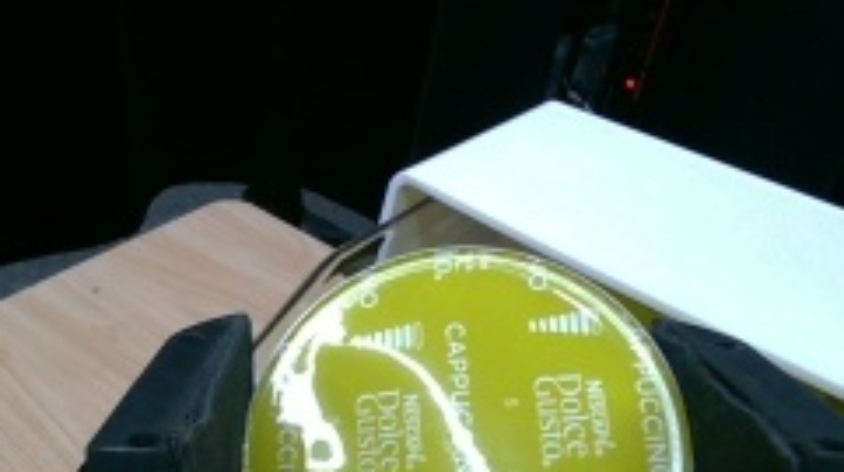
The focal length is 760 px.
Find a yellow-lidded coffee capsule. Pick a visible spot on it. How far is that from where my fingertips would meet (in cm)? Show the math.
Where the fingertips would meet: pixel (444, 393), depth ≈ 11.2 cm
Yellow-lidded coffee capsule: pixel (471, 445), depth ≈ 7.7 cm
Ahead = object depth − fingertip depth = 7.7 − 11.2 = -3.5 cm
Right of the fingertips ≈ 0.0 cm
Down from the fingertips ≈ 0.3 cm
Distance = √(ahead² + right² + down²) = √((-3.5)² + 0.0² + 0.3²) = 3.5 cm
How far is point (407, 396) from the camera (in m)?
0.079
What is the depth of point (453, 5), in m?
1.374
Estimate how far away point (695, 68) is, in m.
1.570
